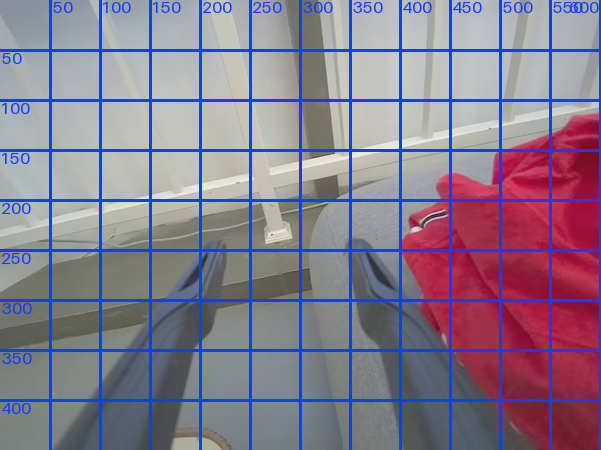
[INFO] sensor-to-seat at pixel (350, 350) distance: 284 mm.
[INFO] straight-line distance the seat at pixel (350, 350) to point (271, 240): 538 mm.
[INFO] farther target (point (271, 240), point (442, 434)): Point (271, 240).
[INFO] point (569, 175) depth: 151 mm.
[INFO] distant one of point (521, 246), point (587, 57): Point (587, 57).
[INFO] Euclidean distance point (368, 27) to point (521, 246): 819 mm.
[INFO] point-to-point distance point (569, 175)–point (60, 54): 1018 mm.
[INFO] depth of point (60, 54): 710 mm.
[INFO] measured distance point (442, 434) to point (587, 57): 1145 mm.
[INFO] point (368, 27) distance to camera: 780 mm.
